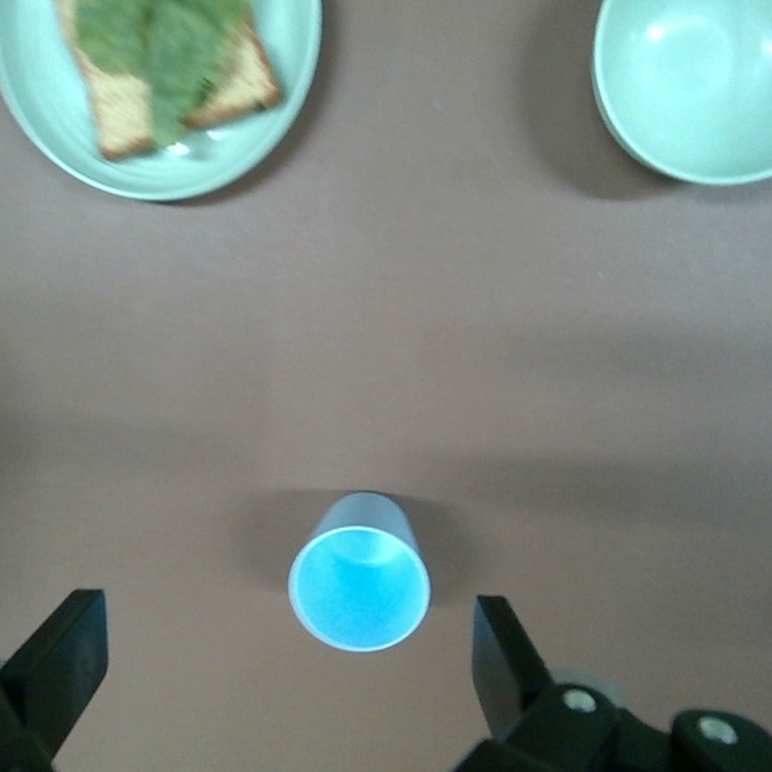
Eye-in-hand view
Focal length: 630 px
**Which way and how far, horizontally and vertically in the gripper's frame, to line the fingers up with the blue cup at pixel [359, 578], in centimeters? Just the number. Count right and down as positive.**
+2.9, +8.2

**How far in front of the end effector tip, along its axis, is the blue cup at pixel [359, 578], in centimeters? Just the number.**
24.3

